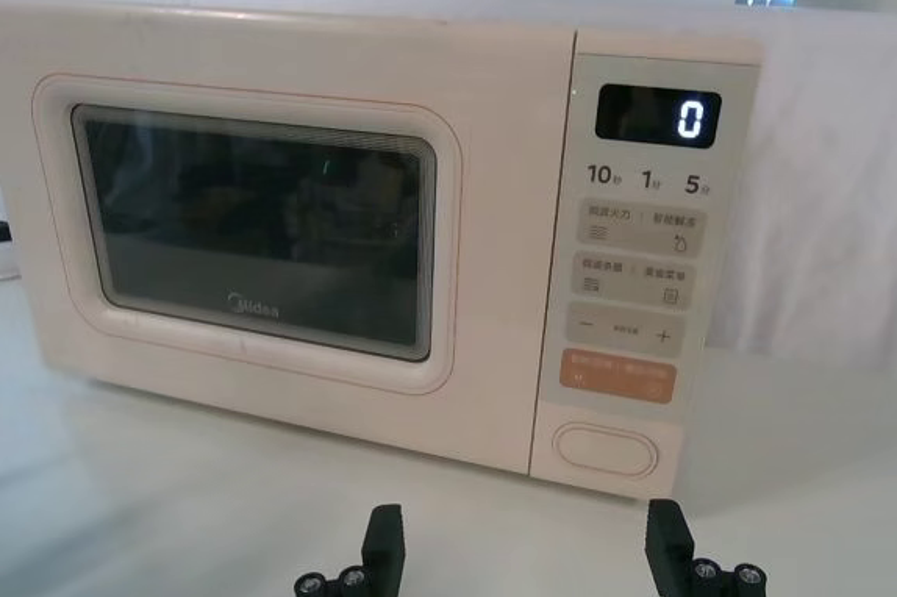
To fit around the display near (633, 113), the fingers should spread 2.2 cm.
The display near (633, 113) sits 27.2 cm from the camera.
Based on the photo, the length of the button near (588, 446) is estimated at 5.6 cm.
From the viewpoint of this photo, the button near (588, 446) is 33.9 cm away.
